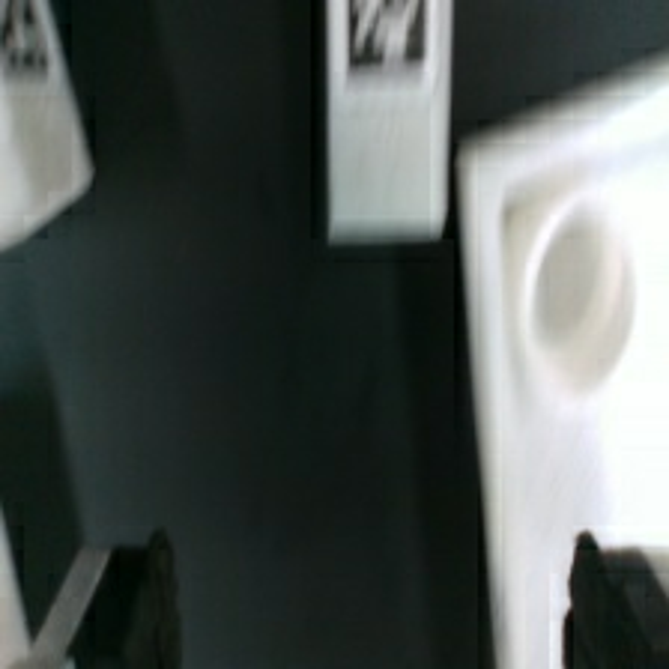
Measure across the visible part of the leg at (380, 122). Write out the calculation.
True size ≈ 3.2 cm
Opposite edges: (327, 122), (449, 122)
Size in pixels = 449 − 327 = 122 px
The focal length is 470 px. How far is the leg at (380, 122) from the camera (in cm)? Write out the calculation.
Distance = focal length × true size ÷ size in pixels = 470 × 3.2 ÷ 122 = 12.3 cm
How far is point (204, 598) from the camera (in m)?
0.184
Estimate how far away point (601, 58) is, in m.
0.141
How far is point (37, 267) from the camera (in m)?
0.172
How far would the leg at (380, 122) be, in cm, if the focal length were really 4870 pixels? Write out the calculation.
Distance = focal length × true size ÷ size in pixels = 4870 × 3.2 ÷ 122 = 127.7 cm
